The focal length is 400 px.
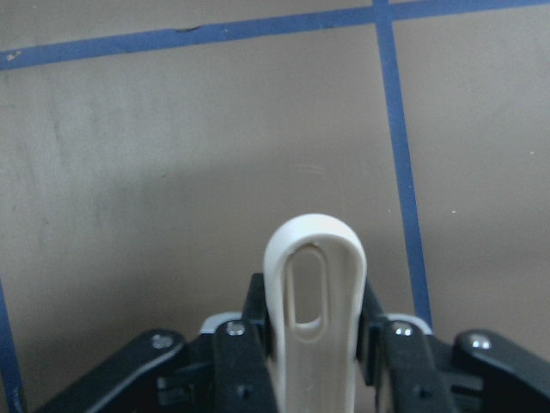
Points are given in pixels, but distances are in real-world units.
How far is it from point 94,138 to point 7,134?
0.147 ft

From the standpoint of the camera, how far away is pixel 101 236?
8.39 inches

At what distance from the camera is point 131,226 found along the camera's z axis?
214 mm

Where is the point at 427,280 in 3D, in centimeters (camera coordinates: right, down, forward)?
(8.6, 4.3, 22.9)

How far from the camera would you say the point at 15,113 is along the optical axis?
0.208m

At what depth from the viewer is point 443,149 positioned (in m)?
0.228

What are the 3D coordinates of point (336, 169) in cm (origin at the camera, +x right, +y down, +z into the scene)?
(3.2, -2.0, 22.3)

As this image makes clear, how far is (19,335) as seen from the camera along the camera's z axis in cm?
21.1

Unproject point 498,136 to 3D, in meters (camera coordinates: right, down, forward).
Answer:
(0.127, -0.040, 0.231)

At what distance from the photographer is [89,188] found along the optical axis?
212 mm

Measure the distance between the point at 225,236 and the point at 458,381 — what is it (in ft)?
0.471

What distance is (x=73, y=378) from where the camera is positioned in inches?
8.42

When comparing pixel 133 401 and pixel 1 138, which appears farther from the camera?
pixel 1 138

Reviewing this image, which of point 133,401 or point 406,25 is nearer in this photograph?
point 133,401

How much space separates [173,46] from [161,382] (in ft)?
0.579

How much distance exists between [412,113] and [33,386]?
257 millimetres

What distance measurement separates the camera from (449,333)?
0.231m

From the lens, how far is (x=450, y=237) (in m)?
0.230

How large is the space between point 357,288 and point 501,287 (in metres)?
0.148

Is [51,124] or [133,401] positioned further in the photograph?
[51,124]

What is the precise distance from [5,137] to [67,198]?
0.147 feet
